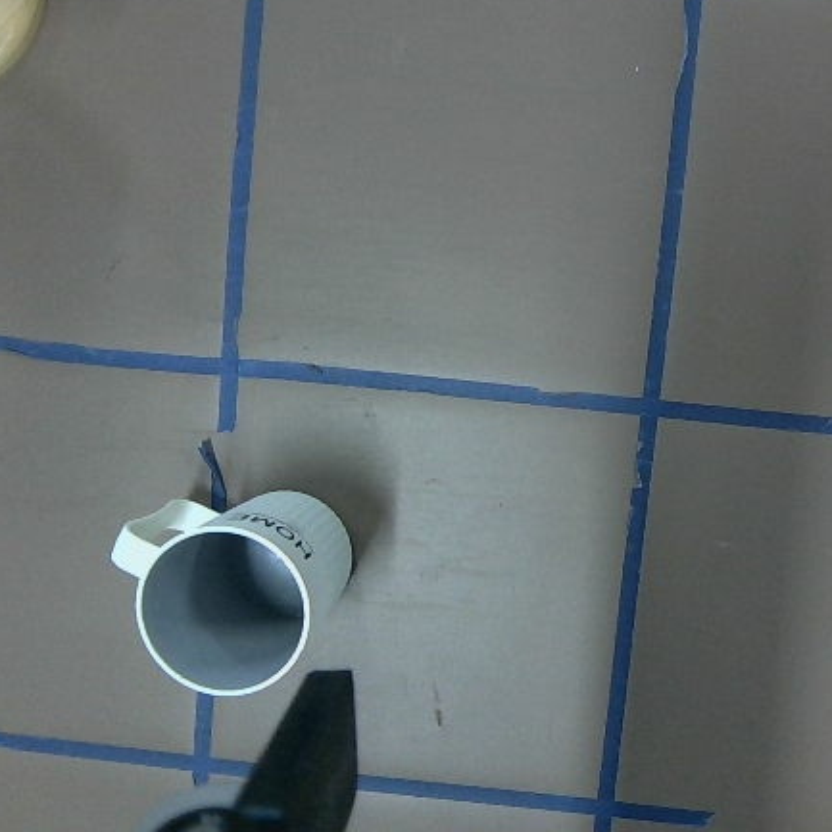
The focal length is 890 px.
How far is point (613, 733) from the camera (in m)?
0.521
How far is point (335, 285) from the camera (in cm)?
50.4
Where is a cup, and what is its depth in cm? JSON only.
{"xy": [231, 583], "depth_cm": 50.9}
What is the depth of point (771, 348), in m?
0.501
